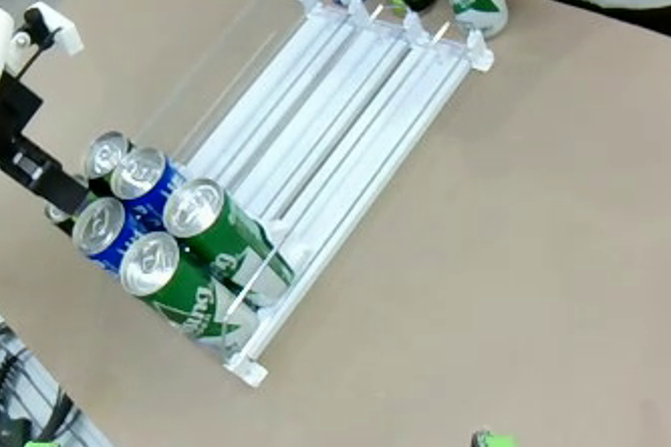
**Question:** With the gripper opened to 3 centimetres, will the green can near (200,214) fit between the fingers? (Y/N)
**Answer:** N

